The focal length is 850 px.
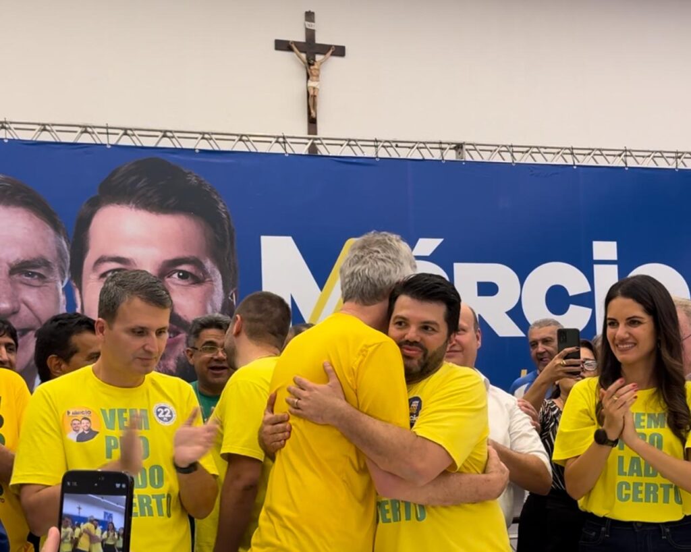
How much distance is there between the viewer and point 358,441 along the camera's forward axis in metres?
1.95

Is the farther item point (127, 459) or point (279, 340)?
point (279, 340)

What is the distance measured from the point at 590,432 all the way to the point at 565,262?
365 centimetres

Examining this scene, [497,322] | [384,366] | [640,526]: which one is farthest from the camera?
[497,322]

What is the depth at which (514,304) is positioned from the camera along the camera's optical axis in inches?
239

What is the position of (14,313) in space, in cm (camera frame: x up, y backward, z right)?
(-24, -532, -208)

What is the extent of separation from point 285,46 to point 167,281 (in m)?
3.69

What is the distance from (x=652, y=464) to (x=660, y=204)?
14.2 feet

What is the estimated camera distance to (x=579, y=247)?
247 inches

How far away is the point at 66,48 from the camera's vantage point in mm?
7766

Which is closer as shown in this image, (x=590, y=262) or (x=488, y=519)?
(x=488, y=519)

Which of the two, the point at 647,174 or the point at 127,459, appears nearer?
the point at 127,459

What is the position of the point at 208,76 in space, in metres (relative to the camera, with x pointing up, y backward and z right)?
(1.93, -8.19, -1.32)

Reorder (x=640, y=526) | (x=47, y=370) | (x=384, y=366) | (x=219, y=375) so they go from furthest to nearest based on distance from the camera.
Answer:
(x=219, y=375) > (x=47, y=370) > (x=640, y=526) > (x=384, y=366)

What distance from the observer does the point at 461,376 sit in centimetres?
214

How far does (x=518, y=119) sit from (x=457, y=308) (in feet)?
23.7

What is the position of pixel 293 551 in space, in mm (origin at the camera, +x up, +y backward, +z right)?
(-665, -2041, -125)

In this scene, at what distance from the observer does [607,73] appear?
30.1 feet

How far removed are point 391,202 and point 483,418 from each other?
156 inches

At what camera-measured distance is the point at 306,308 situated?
5.78 metres

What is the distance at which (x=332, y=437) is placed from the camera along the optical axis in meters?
2.05

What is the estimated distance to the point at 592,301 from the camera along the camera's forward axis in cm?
621

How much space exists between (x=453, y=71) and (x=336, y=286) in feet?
12.8
